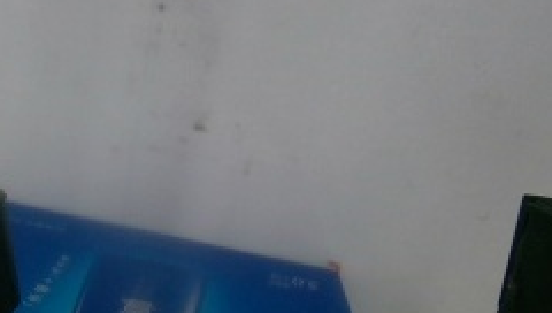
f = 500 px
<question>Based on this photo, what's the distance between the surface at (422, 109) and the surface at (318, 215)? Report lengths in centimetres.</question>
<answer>9.3</answer>
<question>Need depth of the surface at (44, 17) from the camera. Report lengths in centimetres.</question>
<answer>29.2</answer>
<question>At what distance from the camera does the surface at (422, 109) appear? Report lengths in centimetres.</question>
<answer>32.5</answer>
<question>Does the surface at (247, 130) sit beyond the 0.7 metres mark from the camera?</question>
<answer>no</answer>
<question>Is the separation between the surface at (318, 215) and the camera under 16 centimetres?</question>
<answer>no</answer>
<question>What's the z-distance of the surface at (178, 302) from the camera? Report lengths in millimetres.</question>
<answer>263</answer>
